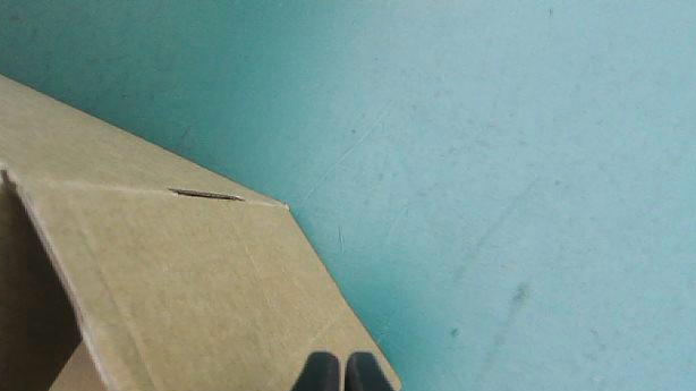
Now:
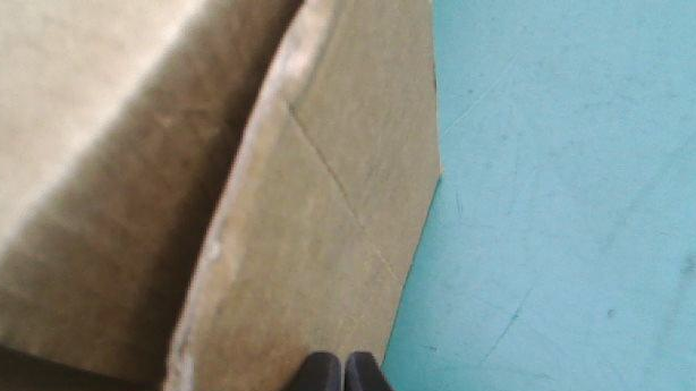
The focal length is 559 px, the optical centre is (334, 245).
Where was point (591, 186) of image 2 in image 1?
[449, 224]
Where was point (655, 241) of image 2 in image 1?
[495, 273]
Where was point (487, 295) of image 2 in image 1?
[361, 316]
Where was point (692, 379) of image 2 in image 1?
[511, 384]
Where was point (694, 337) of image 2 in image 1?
[517, 351]
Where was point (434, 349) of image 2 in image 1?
hidden
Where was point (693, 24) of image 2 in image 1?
[548, 74]
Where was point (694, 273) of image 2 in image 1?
[522, 300]
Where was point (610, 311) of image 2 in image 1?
[455, 330]
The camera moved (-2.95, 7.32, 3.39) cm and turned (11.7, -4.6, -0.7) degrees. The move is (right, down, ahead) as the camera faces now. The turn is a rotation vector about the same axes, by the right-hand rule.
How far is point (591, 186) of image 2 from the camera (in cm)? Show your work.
Match in image 1: (449, 224)
Lens distortion: small
Corrected for the turn = (449, 224) rotated by (-11.7, 4.6, 0.7) degrees = (498, 342)
Shift in y = 342 - 186 = 156 px
Pixels from centre = 342 - 245 = 97 px
Depth = (focal length * move down - pixels from centre * move ahead) / shift = (559 * 7.32 - 97 * 3.39) / 156 = (4091.88 - 328.83) / 156 = 3763.05 / 156 = 24.1 cm
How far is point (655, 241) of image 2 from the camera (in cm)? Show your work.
Match in image 1: (495, 273)
Lens distortion: small
Corrected for the turn = (495, 273) rotated by (-11.7, 4.6, 0.7) degrees = (550, 395)
Shift in y = 395 - 241 = 154 px
Pixels from centre = 395 - 245 = 150 px
Depth = (focal length * move down - pixels from centre * move ahead) / shift = (559 * 7.32 - 150 * 3.39) / 154 = (4091.88 - 508.5) / 154 = 3583.38 / 154 = 23.3 cm
